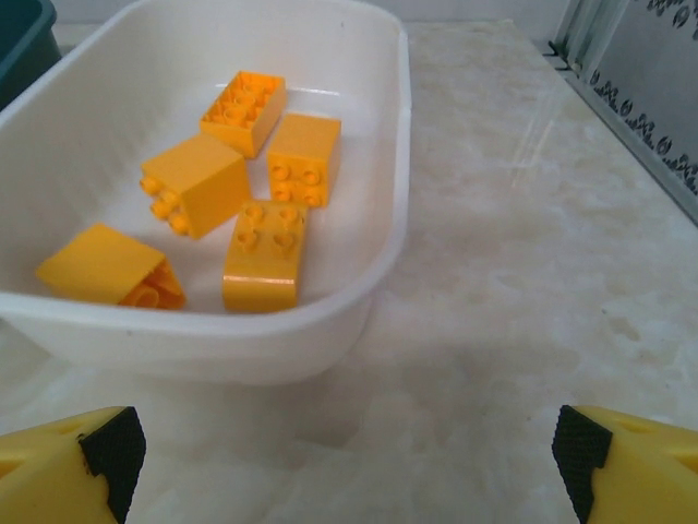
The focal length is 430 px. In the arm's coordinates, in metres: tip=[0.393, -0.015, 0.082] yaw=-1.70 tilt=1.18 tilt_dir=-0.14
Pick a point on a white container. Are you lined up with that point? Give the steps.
White container: pixel (218, 338)
Where the gripper would land if lowered vertically: (346, 508)
Gap right in the image ≈ -0.037 m
Gap up in the image ≈ 0.028 m
Image right, in the arm's axes = (cos(yaw), sin(yaw)) = (cos(-1.70), sin(-1.70)) = (-0.129, -0.992)
Image up, in the arm's axes = (-sin(yaw), cos(yaw)) = (0.992, -0.129)
Move = gap right × image right + gap up × image up = -0.037 × (-0.129, -0.992) + 0.028 × (0.992, -0.129) = (0.033, 0.033) m
Goal = tip + move = (0.393, -0.015) + (0.033, 0.033) = (0.426, 0.018) m
Distance to move = √(0.033² + 0.033²) = 0.047 m
Lined up (within 0.02 m)? 0.047 ≥ 0.02, so no
